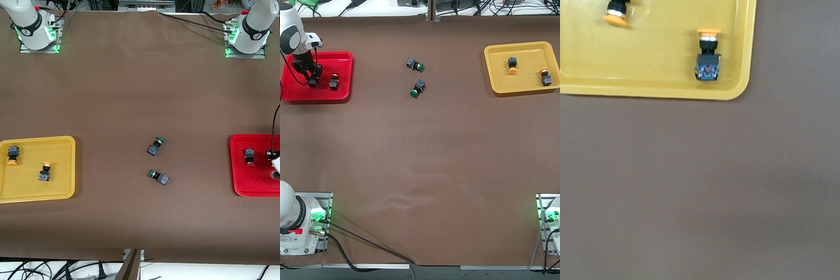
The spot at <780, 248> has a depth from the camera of 69.3 cm.
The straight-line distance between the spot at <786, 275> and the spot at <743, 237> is 12.3 cm.
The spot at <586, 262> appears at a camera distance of 66.6 cm.
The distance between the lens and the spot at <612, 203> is 64.6 cm.
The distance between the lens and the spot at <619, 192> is 64.3 cm.
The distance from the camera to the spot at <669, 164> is 64.1 cm.
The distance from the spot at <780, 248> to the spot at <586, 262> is 37.0 cm.
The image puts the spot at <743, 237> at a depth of 68.2 cm.
